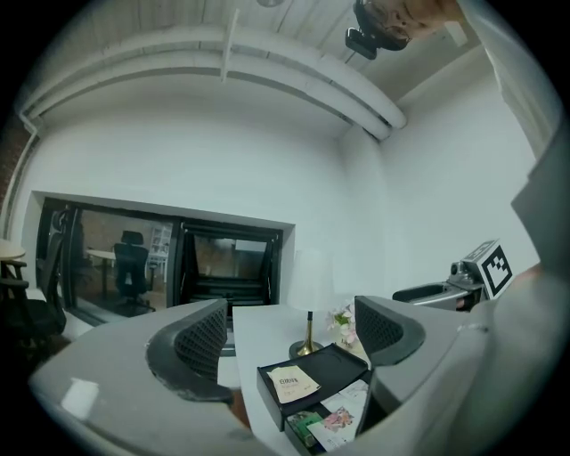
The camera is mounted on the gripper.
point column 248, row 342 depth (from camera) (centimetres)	41.7
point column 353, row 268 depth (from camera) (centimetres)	112.1
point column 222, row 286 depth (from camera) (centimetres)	140.3
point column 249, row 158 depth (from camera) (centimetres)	98.9
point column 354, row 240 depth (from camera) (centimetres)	115.8
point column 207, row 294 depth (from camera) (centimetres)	125.7
